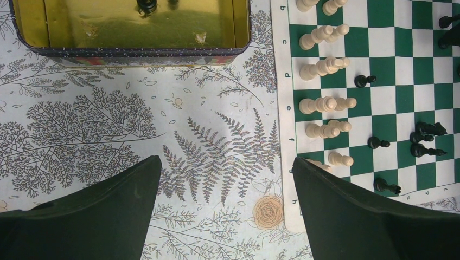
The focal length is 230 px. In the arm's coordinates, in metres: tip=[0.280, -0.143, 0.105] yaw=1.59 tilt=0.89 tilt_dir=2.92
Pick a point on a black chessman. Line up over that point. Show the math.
Black chessman: at (381, 185)
Spot straight below the gripper: (203, 148)
Offset right in the image ≈ 0.229 m
Offset up in the image ≈ -0.052 m
Image right, in the arm's axes = (cos(yaw), sin(yaw)) = (cos(1.59), sin(1.59)) = (-0.019, 1.000)
Image up, in the arm's axes = (-sin(yaw), cos(yaw)) = (-1.000, -0.019)
Move = offset right × image right + offset up × image up = 0.229 × (-0.019, 1.000) + (-0.052) × (-1.000, -0.019) = (0.048, 0.230) m
New position = tip + move = (0.280, -0.143) + (0.048, 0.230) = (0.328, 0.087) m
Distance to move = √(0.048² + 0.230²) = 0.235 m
Lined up to begin with (within 0.02 m)? 0.235 ≥ 0.02, so no
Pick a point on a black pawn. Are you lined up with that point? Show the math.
Black pawn: at (374, 143)
Spot straight below the gripper: (203, 148)
Offset right in the image ≈ 0.217 m
Offset up in the image ≈ 0.003 m
Image right, in the arm's axes = (cos(yaw), sin(yaw)) = (cos(1.59), sin(1.59)) = (-0.019, 1.000)
Image up, in the arm's axes = (-sin(yaw), cos(yaw)) = (-1.000, -0.019)
Move = offset right × image right + offset up × image up = 0.217 × (-0.019, 1.000) + 0.003 × (-1.000, -0.019) = (-0.007, 0.217) m
New position = tip + move = (0.280, -0.143) + (-0.007, 0.217) = (0.273, 0.074) m
Distance to move = √((-0.007)² + 0.217²) = 0.217 m
Lined up (within 0.02 m)? 0.217 ≥ 0.02, so no
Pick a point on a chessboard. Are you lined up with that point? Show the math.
Chessboard: at (388, 43)
Spot straight below the gripper: (203, 148)
Offset right in the image ≈ 0.240 m
Offset up in the image ≈ 0.131 m
Image right, in the arm's axes = (cos(yaw), sin(yaw)) = (cos(1.59), sin(1.59)) = (-0.019, 1.000)
Image up, in the arm's axes = (-sin(yaw), cos(yaw)) = (-1.000, -0.019)
Move = offset right × image right + offset up × image up = 0.240 × (-0.019, 1.000) + 0.131 × (-1.000, -0.019) = (-0.136, 0.238) m
New position = tip + move = (0.280, -0.143) + (-0.136, 0.238) = (0.144, 0.095) m
Distance to move = √((-0.136)² + 0.238²) = 0.274 m
Lined up (within 0.02 m)? 0.274 ≥ 0.02, so no
